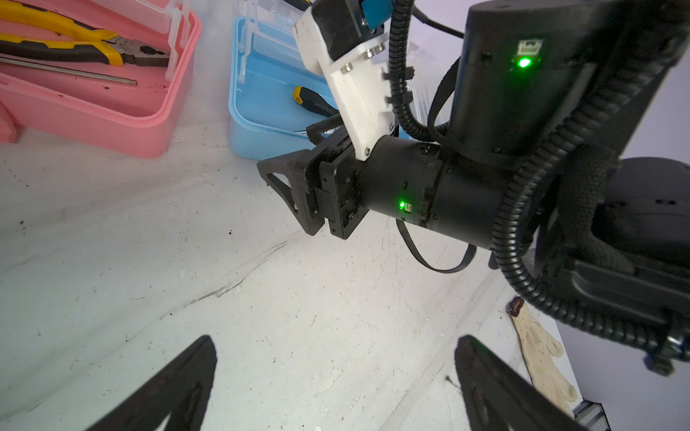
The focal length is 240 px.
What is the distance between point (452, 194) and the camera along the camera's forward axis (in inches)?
5.54

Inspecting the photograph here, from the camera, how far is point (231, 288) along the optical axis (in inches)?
10.27

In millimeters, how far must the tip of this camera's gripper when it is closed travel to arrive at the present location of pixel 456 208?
97

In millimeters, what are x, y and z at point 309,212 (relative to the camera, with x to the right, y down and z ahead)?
(-22, 0, 178)

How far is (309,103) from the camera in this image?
0.381 metres

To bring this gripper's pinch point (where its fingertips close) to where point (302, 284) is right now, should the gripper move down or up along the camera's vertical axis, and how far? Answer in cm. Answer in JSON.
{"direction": "down", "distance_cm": 3.4}

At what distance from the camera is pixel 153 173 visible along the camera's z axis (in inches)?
10.21

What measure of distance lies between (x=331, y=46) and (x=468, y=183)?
0.351 ft

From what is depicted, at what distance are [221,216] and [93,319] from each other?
0.432ft

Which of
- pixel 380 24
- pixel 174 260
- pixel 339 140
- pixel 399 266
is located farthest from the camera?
pixel 399 266

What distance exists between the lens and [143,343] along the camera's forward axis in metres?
0.213

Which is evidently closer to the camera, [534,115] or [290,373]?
[534,115]

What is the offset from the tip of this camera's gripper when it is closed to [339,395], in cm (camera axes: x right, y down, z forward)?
(-0.1, 14.8, 18.4)

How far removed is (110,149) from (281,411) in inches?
11.95

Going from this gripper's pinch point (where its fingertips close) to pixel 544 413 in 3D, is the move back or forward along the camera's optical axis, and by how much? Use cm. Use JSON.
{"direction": "back", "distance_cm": 3.6}

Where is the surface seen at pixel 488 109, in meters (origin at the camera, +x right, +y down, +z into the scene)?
(0.068, -0.044, 0.110)

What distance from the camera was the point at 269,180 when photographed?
206 mm

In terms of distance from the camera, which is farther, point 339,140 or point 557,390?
point 557,390

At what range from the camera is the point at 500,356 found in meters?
0.436

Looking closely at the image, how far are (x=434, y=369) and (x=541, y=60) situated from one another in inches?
15.08

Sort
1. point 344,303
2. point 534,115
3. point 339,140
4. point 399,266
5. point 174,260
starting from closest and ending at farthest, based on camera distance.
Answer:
1. point 534,115
2. point 339,140
3. point 174,260
4. point 344,303
5. point 399,266

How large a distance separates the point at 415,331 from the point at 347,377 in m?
0.128

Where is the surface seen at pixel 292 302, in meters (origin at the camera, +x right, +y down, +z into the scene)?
(-0.056, 0.100, 0.287)

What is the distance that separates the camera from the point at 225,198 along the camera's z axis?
0.288 metres

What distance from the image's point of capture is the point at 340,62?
0.449 feet

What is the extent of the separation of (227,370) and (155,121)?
22.6 cm

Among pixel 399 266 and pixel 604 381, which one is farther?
pixel 604 381
